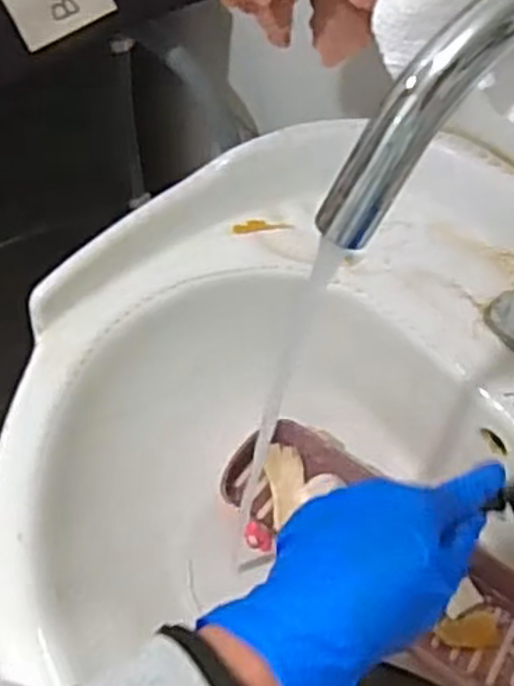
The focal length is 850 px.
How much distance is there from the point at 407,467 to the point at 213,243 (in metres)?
0.238

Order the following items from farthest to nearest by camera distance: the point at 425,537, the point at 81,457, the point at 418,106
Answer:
the point at 81,457 → the point at 425,537 → the point at 418,106

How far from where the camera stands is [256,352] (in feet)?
2.118

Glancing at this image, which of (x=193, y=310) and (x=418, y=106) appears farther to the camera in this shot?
(x=193, y=310)

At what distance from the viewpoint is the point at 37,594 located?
1.738 feet

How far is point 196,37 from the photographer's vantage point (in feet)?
2.537

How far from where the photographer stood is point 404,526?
37.3 centimetres

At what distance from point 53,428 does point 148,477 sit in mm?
84

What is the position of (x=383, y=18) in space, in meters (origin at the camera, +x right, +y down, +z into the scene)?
(0.053, -0.135, 0.343)

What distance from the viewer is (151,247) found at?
62.5 centimetres

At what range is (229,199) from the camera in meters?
0.630

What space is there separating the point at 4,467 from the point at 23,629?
0.101 m

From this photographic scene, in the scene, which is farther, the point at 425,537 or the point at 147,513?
the point at 147,513

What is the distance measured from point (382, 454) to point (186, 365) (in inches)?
7.10

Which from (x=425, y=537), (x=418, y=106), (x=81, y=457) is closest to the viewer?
(x=418, y=106)

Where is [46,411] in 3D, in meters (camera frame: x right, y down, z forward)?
(-0.140, 0.045, 0.580)

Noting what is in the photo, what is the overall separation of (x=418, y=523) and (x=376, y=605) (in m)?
0.040

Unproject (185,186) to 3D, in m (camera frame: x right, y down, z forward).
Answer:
(-0.053, -0.116, 0.622)

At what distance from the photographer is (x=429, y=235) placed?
2.012 feet

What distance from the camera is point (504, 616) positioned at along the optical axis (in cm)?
61.4

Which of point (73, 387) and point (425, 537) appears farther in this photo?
point (73, 387)

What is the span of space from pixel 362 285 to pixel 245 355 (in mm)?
105

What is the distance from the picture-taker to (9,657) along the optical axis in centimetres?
51.0
